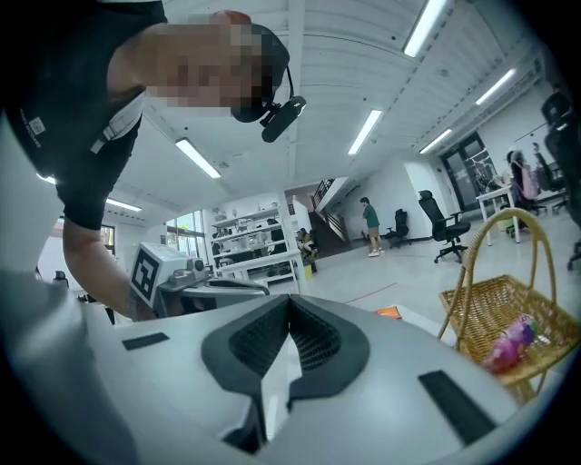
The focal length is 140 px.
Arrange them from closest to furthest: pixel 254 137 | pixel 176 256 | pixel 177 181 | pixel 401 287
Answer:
pixel 176 256 < pixel 401 287 < pixel 254 137 < pixel 177 181

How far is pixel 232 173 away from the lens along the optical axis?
308.7 centimetres

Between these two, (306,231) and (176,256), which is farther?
(306,231)

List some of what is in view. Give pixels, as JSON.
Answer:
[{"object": "basket", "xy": [536, 313]}]

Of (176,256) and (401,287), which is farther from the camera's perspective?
(401,287)

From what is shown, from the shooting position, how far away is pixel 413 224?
3.240 m

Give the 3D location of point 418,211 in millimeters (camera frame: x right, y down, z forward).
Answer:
(3521, -484, 3018)

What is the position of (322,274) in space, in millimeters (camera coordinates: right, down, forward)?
(712, 1077, 3054)

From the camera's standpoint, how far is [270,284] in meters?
3.226

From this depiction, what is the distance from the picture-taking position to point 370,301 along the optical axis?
4.179 feet

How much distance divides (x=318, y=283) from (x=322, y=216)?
3633 mm

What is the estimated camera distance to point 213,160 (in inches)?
96.20

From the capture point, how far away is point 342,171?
4168 millimetres

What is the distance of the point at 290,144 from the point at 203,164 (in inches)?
65.21

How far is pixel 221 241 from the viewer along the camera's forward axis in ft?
10.963

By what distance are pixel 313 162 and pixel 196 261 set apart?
12.459ft

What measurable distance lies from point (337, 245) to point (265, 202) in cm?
314.5

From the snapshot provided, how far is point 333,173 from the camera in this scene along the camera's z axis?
412.7 cm
